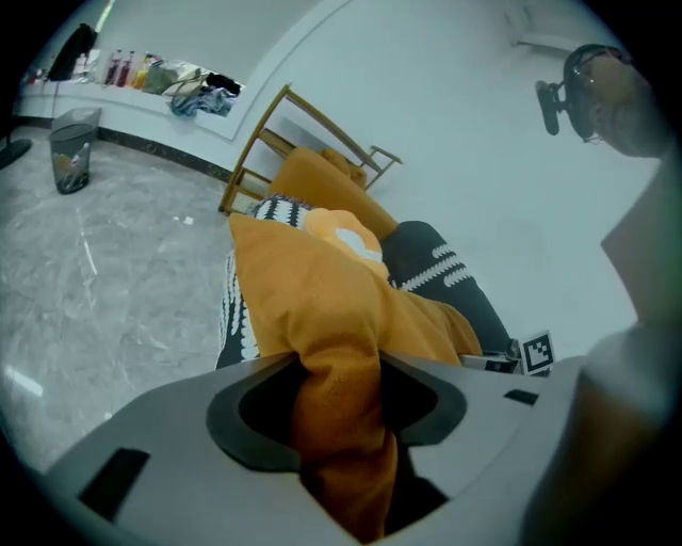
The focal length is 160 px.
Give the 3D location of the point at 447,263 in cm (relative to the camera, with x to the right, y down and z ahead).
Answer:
(44.1, -4.4, 56.3)

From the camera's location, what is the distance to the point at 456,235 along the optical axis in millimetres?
609

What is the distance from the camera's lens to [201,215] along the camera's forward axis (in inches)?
25.28

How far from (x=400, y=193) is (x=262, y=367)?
1.090 metres

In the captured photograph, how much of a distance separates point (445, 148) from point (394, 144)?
0.381 meters

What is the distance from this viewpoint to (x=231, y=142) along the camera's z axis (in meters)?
0.715

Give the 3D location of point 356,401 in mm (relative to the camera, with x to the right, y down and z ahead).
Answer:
(11, 65, 70)

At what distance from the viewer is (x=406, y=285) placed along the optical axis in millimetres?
631

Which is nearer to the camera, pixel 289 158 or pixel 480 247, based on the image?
pixel 289 158

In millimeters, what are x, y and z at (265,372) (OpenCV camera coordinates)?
(-30, 42, 60)

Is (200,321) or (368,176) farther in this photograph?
(368,176)

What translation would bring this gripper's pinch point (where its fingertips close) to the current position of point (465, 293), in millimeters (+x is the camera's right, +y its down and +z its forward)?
(460, 15, 379)

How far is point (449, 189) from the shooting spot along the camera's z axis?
0.665m

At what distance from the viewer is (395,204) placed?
907 mm

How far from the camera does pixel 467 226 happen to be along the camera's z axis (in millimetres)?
578

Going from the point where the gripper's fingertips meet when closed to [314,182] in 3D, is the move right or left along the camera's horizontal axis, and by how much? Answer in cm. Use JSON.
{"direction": "left", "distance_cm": 7.3}

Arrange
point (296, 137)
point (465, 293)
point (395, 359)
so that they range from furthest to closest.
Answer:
point (296, 137)
point (465, 293)
point (395, 359)

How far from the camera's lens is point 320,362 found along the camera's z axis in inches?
2.90

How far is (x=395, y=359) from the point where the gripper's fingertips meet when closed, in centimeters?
4.4

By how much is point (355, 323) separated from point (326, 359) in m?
0.023

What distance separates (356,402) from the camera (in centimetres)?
7.0

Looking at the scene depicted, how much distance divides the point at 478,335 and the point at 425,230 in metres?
0.482

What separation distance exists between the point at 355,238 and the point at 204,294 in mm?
563

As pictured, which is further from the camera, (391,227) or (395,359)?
(391,227)

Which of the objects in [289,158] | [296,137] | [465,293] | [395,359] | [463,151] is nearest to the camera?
[395,359]

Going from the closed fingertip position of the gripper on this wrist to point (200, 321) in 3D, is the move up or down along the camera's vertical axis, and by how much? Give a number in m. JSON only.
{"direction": "down", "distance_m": 0.100}

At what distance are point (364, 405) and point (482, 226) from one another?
80.6 cm
